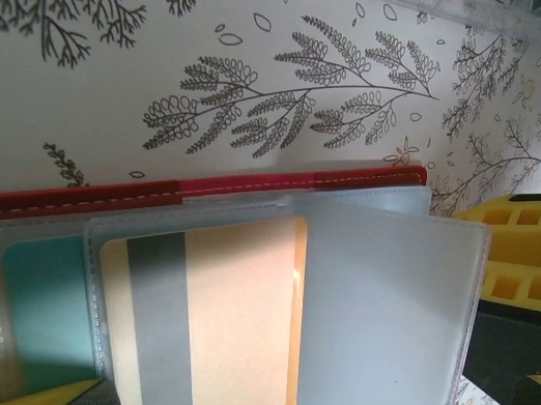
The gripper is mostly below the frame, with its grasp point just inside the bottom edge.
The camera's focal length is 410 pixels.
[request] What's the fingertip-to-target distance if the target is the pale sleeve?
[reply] 0.031 m
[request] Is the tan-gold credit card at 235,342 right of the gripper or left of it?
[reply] left
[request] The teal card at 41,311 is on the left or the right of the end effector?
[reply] left
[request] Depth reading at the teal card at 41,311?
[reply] 0.082 m
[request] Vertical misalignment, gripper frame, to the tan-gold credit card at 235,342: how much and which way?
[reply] up 0.001 m
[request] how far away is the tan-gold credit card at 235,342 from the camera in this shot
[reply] 0.110 m
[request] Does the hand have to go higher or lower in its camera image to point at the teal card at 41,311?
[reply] up
